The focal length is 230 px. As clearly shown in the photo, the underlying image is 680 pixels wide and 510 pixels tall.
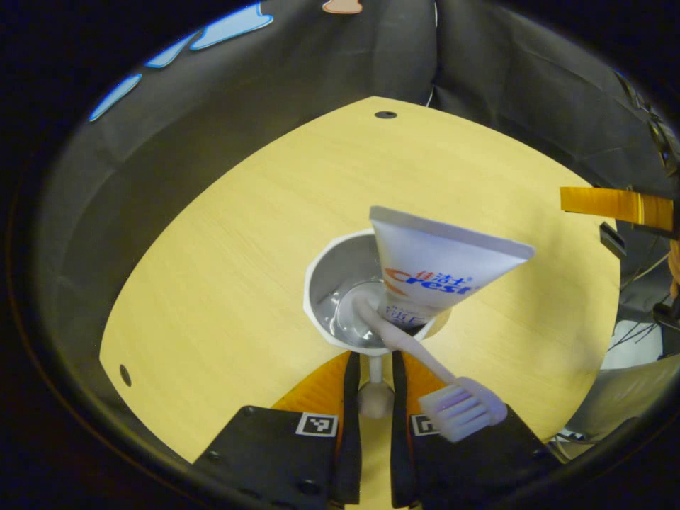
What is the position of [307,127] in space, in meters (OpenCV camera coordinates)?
(-0.082, -0.322, 0.429)

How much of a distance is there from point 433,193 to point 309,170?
0.660 feet

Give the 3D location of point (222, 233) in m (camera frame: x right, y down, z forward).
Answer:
(-0.178, -0.037, 0.309)

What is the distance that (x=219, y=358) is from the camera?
221mm

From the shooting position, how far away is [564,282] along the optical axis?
197 mm

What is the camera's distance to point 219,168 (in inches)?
14.90

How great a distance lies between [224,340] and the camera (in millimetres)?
232

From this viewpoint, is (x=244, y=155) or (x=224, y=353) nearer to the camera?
(x=224, y=353)

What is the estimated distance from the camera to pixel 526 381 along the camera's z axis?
15.3 centimetres

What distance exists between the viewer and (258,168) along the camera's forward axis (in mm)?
376

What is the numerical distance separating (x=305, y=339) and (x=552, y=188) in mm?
515

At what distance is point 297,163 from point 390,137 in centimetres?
18.7

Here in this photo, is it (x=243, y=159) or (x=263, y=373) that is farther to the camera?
(x=243, y=159)

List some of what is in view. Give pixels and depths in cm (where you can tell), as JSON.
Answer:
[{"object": "white cup", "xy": [341, 283]}, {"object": "toothbrush", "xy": [411, 350]}, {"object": "wooden desktop", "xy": [234, 283], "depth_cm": 26.6}, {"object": "toothpaste", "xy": [440, 265]}]

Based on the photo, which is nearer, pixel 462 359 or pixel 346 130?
pixel 462 359

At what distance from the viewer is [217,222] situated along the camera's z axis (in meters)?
0.322

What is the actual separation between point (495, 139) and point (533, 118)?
302 mm

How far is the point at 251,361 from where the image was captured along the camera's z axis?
218 mm
